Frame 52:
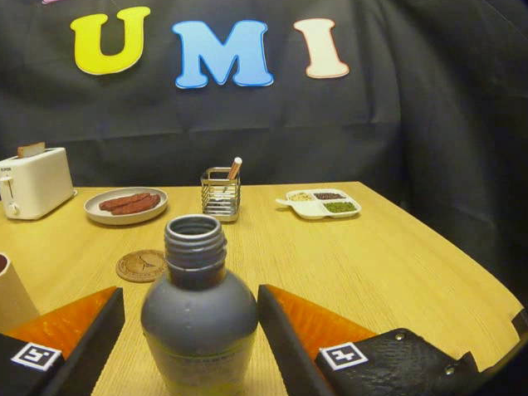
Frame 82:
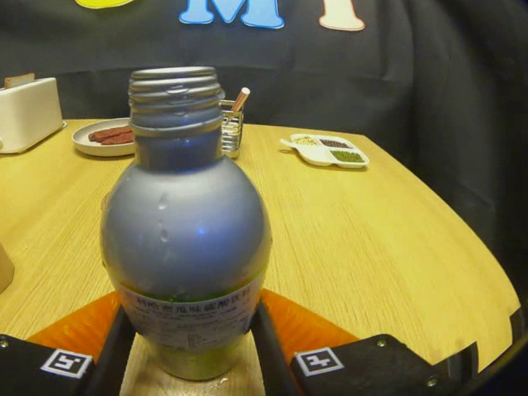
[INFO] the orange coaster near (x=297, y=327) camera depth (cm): 10.9
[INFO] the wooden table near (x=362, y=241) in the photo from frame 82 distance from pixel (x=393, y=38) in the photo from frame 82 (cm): 77.5
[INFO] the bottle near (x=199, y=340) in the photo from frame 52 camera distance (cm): 10.8
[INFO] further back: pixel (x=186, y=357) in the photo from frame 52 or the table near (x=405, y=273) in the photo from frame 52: table near (x=405, y=273) in the photo from frame 52
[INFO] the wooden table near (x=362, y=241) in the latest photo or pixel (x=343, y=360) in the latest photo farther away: wooden table near (x=362, y=241) in the latest photo
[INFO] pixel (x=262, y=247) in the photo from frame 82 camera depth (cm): 9.2
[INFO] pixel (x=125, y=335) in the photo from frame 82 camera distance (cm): 9.8
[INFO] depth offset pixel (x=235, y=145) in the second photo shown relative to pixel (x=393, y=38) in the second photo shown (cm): -18.2
